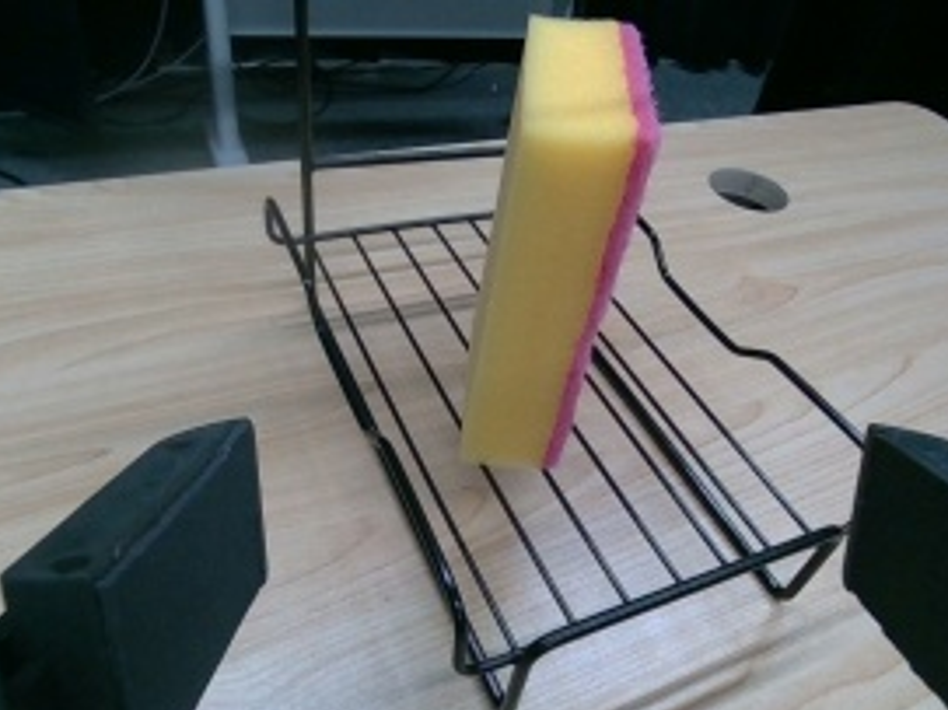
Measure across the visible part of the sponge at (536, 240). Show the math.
True size: about 3.1 cm
Endpoints: (490, 232), (621, 256)
Size in the image = sqrt((621 - 490)^2 + (256 - 232)^2) = 133 px
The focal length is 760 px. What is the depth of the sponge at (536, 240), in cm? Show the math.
Depth = focal length * true size / size in the image = 760 * 3.1 / 133 = 17.7 cm
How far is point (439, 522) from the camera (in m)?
0.259
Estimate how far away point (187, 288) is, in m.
0.322
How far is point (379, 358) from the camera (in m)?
0.310
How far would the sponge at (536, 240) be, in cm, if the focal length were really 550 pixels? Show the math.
Depth = focal length * true size / size in the image = 550 * 3.1 / 133 = 12.8 cm
